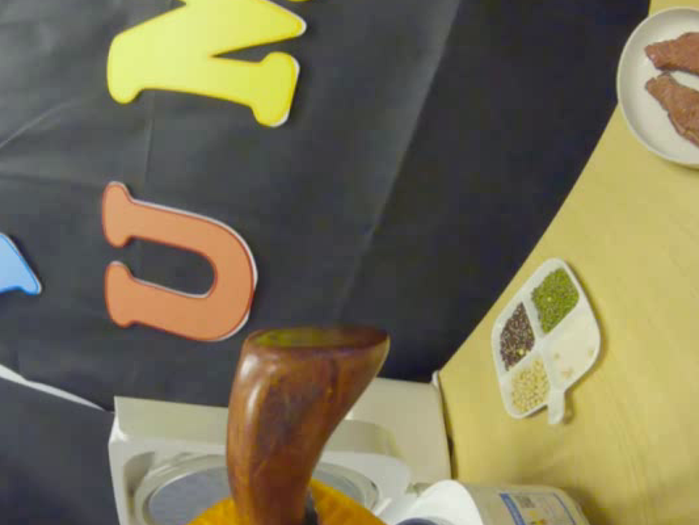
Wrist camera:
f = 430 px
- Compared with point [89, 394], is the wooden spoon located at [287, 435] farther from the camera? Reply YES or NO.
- NO
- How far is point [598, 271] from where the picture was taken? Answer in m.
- 0.405m
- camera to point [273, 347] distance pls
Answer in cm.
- 7.7cm
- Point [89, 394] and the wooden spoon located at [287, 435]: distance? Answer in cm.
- 93.4cm
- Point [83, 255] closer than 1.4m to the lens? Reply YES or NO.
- YES
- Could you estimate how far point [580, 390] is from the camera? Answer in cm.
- 37.0cm
